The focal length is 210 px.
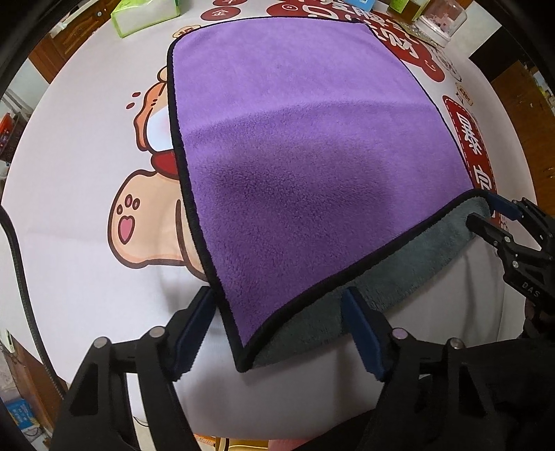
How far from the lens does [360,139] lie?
146mm

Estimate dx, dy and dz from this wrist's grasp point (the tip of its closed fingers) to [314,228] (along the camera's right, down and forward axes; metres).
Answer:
(0.024, -0.039, 0.001)

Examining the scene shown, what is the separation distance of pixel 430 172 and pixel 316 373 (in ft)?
0.640

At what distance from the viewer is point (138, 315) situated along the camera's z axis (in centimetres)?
11.5

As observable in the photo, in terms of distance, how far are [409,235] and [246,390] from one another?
0.525 ft

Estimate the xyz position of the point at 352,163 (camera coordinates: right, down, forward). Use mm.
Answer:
(55, -52, 142)

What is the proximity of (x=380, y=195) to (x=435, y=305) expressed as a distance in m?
0.113

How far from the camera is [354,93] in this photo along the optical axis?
154mm

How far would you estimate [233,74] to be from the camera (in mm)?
141

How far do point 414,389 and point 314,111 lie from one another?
0.177 m

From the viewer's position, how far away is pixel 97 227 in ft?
0.387

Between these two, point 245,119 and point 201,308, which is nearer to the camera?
point 201,308

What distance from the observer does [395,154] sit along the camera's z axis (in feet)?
0.491

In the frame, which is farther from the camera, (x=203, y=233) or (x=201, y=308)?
(x=203, y=233)

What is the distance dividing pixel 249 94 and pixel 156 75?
106 mm

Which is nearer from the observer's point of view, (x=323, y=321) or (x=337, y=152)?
(x=323, y=321)

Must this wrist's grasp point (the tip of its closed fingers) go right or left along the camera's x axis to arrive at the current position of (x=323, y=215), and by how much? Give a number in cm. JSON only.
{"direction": "right", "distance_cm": 3.0}

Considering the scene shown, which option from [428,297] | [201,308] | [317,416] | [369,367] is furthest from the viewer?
[428,297]

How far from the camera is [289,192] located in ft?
0.436

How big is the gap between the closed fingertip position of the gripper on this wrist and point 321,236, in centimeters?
4.4

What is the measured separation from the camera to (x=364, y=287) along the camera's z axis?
0.393ft

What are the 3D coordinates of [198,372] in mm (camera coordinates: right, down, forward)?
(-52, 93, 115)

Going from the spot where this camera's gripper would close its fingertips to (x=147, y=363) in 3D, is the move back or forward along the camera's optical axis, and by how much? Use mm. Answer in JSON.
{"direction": "back", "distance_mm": 77}

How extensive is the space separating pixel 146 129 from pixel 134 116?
0.084 ft

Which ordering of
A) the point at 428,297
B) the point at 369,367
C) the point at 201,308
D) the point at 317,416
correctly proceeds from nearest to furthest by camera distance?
the point at 369,367 → the point at 201,308 → the point at 317,416 → the point at 428,297

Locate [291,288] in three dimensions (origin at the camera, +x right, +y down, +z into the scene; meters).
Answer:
(0.009, 0.032, 0.126)

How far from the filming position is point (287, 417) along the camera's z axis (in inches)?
4.62
